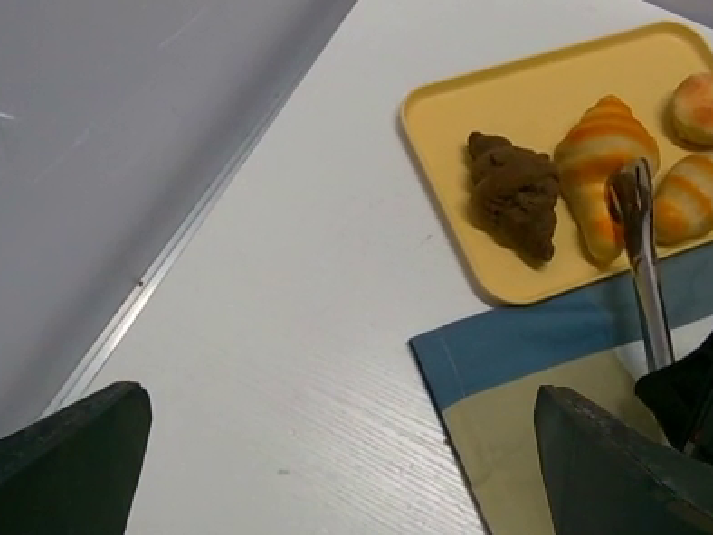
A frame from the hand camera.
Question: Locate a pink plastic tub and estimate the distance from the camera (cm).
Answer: Not found.

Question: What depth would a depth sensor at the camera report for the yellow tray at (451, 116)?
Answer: Approx. 63.8 centimeters.

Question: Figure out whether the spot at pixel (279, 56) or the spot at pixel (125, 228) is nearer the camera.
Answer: The spot at pixel (125, 228).

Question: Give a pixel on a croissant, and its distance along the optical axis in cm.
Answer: (592, 170), 57.4 centimeters

